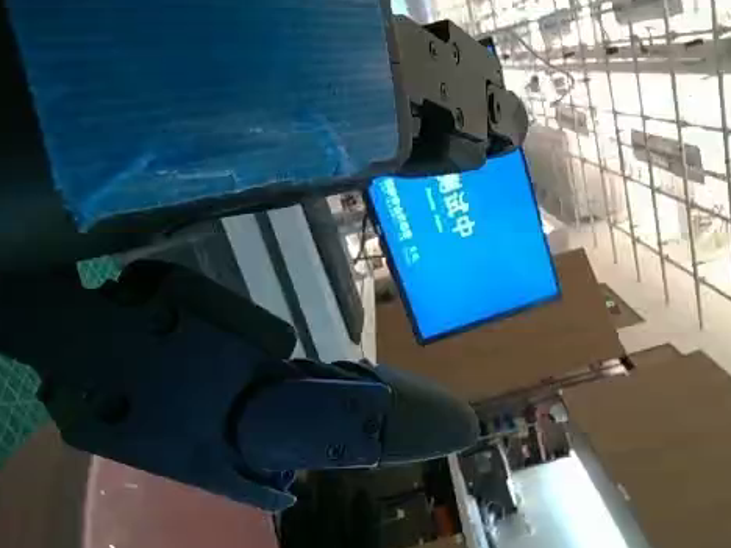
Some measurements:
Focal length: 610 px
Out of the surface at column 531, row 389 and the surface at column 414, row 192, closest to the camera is the surface at column 414, row 192.
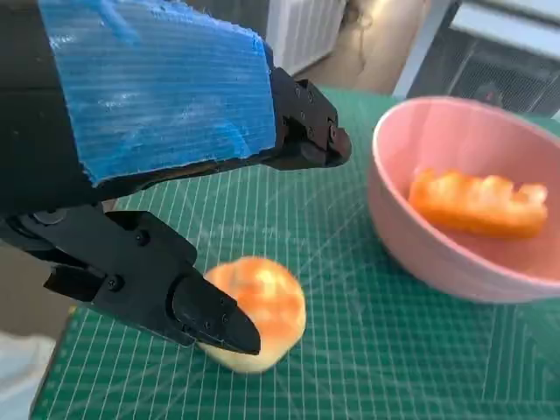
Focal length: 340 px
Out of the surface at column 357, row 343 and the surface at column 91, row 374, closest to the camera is the surface at column 91, row 374.
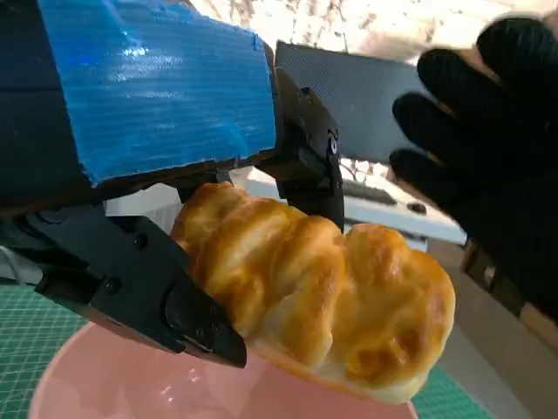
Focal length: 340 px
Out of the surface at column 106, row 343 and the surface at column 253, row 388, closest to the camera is the surface at column 106, row 343.
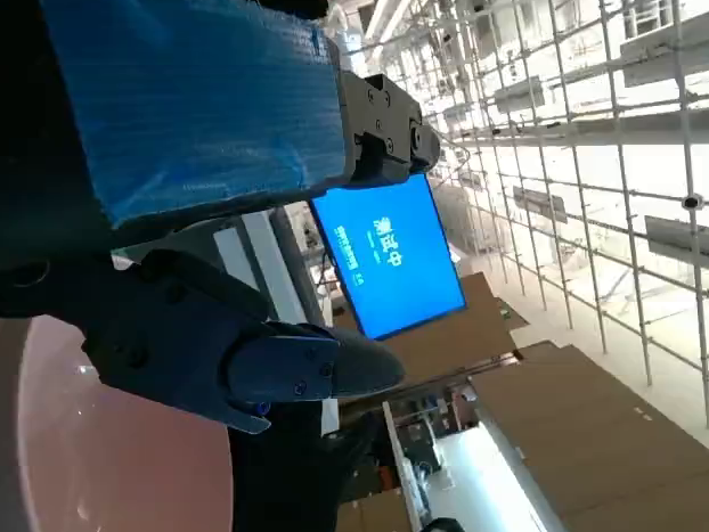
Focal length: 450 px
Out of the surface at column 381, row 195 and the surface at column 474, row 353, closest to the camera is the surface at column 381, row 195.
